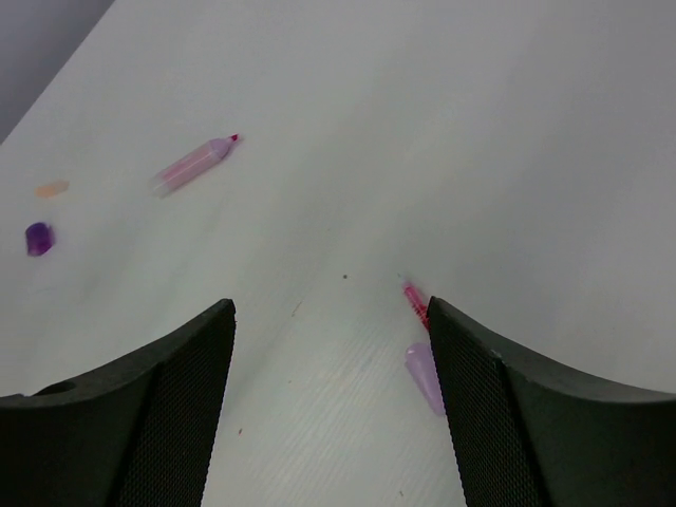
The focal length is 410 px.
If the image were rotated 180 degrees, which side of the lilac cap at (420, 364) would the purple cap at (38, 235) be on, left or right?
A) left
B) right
B
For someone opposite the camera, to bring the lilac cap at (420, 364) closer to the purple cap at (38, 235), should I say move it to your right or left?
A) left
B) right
B
